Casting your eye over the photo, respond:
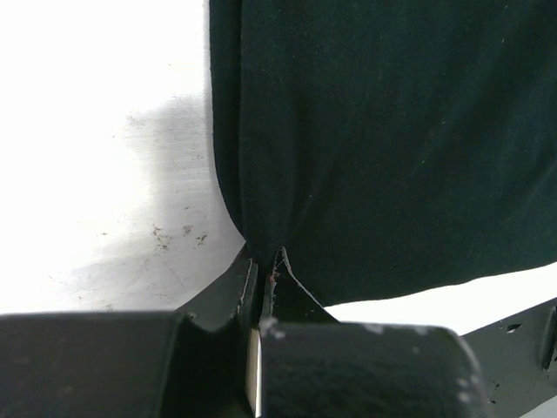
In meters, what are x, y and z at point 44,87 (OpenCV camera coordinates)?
(-0.075, -0.040, 0.109)

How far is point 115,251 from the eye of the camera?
0.133 metres

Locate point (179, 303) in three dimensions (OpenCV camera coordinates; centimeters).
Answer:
(-4.3, 4.0, 15.1)

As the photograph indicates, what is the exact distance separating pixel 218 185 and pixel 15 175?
2.74 inches

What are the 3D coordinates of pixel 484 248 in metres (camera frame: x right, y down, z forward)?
(0.139, 0.024, 0.227)

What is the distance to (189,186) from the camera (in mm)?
138

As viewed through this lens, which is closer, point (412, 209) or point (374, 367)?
point (374, 367)

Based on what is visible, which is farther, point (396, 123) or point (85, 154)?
point (396, 123)

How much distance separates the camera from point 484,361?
285mm

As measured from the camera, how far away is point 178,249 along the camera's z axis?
144mm

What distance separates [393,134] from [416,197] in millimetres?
40

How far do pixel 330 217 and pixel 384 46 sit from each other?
0.081 m

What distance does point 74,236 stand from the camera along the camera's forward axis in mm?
126

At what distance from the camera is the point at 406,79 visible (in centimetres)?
16.1

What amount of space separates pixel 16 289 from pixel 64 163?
0.164 ft

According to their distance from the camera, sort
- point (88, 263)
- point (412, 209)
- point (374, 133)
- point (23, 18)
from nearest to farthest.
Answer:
point (23, 18) → point (88, 263) → point (374, 133) → point (412, 209)

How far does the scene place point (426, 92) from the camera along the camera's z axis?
168 millimetres

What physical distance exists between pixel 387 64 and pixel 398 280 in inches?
4.71

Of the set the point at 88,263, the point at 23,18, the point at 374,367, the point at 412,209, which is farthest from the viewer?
the point at 412,209

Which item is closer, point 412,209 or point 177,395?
point 177,395

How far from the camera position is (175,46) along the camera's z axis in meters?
0.121

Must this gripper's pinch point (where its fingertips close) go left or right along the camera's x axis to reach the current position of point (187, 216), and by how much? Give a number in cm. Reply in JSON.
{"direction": "left", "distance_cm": 3.2}

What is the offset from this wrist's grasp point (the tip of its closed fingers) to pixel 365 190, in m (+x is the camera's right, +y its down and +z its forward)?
(0.050, -0.029, 0.023)

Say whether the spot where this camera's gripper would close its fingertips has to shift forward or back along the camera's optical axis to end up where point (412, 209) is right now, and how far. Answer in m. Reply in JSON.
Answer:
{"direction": "forward", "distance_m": 0.040}

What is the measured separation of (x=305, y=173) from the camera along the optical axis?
15.4cm

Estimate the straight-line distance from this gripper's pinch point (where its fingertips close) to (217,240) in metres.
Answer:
0.022
